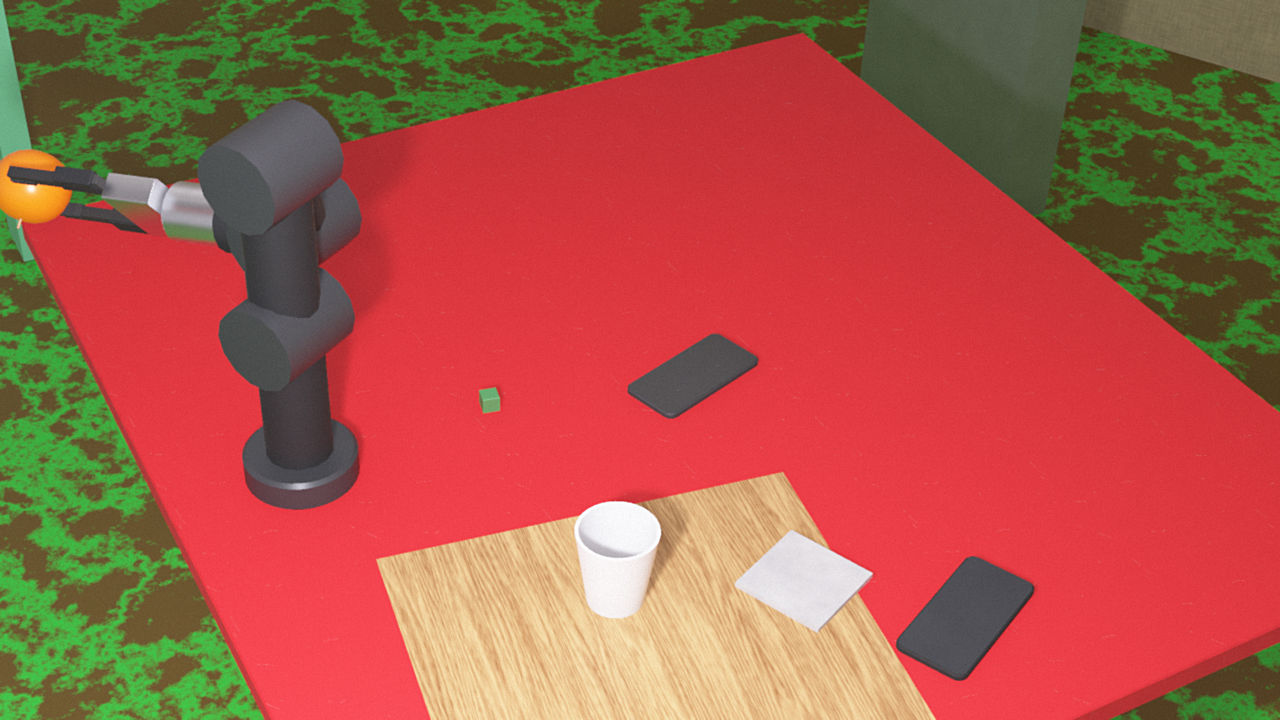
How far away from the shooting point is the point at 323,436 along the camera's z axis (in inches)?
71.76

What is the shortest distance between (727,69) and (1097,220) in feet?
3.768

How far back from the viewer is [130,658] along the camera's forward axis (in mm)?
2502

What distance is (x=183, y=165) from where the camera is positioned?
11.439 ft

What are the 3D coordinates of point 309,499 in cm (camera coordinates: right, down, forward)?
(-32.8, 13.8, 182.4)

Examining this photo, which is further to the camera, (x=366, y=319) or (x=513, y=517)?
(x=366, y=319)

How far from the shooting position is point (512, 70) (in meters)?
3.819

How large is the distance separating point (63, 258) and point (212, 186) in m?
0.608

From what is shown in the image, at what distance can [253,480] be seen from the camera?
1.828 m

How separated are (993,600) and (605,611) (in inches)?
14.63

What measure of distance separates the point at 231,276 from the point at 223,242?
0.380 meters

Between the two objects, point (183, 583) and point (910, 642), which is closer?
point (910, 642)

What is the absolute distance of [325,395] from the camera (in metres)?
1.803

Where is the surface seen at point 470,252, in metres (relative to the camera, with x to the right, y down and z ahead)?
(-0.203, -0.129, 2.200)

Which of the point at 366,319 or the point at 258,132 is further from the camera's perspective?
the point at 366,319

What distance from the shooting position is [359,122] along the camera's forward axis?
3.633m

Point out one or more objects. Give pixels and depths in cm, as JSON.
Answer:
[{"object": "tile", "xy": [804, 580], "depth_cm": 177.2}]

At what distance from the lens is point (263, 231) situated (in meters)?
1.628
